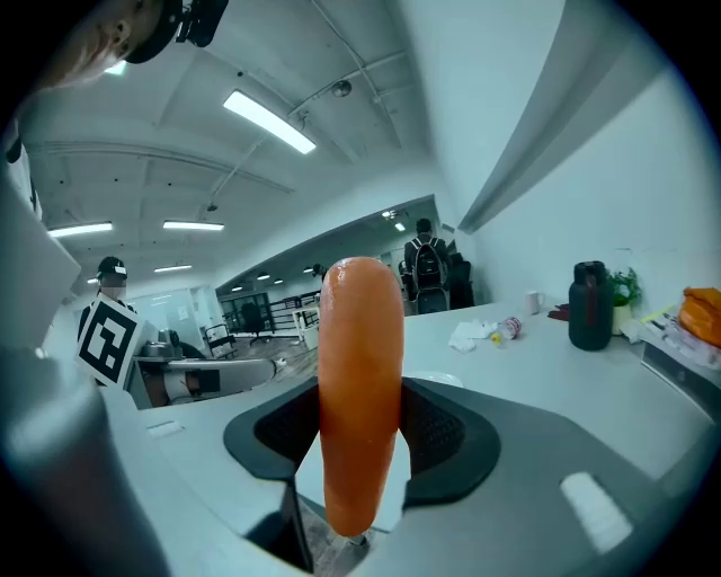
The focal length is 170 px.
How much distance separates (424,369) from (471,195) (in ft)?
4.668

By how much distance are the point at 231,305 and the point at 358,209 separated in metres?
4.527

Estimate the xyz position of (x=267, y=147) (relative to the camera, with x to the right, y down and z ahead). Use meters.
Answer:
(-1.342, -2.055, 1.831)

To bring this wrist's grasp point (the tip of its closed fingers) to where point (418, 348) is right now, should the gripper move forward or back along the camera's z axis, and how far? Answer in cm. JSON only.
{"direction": "forward", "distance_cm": 49.3}

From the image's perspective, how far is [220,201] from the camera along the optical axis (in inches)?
100.48

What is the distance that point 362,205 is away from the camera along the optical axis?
2.726 meters

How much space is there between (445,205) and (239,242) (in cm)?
494.5

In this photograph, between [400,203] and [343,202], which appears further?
[343,202]

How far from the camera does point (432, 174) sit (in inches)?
87.52

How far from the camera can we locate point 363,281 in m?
0.083

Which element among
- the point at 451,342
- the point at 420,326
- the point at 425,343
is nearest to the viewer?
the point at 451,342

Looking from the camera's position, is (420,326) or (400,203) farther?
(400,203)

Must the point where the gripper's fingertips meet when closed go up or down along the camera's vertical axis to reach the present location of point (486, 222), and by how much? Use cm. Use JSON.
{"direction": "up", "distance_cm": 70.6}

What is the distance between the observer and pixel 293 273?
4729 millimetres

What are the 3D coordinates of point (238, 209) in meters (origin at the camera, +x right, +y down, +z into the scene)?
(-2.692, -1.787, 3.053)

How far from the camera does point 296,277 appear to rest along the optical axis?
472.3cm

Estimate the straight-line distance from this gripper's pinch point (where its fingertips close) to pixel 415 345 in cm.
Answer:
59.0

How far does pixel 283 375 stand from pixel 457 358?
224.2cm

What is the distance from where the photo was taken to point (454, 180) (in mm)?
1499

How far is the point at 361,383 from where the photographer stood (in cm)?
7.5

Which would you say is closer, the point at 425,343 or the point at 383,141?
the point at 425,343

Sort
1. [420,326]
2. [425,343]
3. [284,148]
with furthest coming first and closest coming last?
1. [284,148]
2. [420,326]
3. [425,343]

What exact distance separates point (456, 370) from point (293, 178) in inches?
143.84

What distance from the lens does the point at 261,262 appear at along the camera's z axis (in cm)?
377.4

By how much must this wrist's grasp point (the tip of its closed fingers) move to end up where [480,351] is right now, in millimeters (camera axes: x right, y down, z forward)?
(374, 133, 344)

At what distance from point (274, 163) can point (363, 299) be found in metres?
3.289

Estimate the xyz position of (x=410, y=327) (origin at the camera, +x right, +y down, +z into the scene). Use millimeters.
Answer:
(250, 187, 842)
